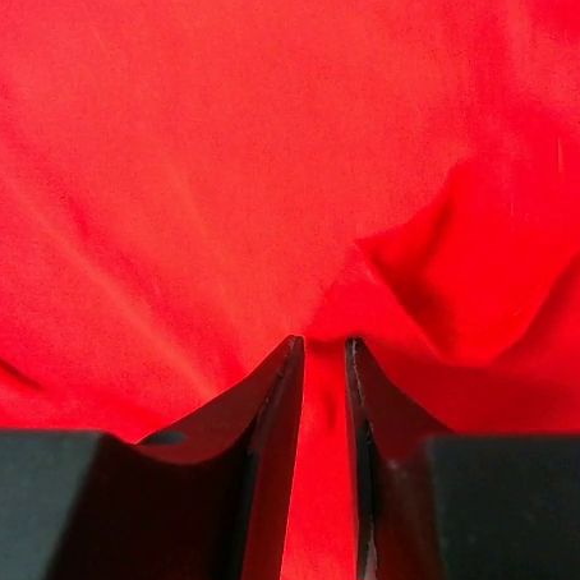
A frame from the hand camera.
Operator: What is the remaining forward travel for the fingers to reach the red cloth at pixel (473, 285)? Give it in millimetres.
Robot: 21
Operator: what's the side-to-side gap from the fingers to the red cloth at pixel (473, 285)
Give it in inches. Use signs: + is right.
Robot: 1.8
